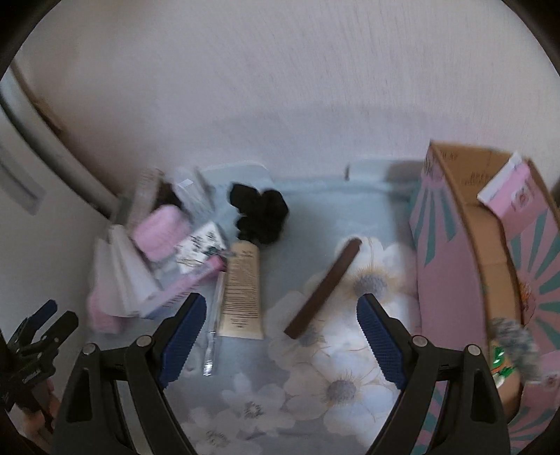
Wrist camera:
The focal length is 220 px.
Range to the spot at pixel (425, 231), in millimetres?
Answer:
Around 174 millimetres.
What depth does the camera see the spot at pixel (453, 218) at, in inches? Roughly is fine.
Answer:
Around 5 inches.
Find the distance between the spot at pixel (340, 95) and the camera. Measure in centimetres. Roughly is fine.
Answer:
Around 17 centimetres.
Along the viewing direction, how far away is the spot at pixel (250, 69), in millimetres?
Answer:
Around 161 millimetres.
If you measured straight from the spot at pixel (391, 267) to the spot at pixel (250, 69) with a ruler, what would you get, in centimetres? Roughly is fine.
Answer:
Around 25 centimetres.
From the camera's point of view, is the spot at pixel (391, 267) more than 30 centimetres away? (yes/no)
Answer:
No.
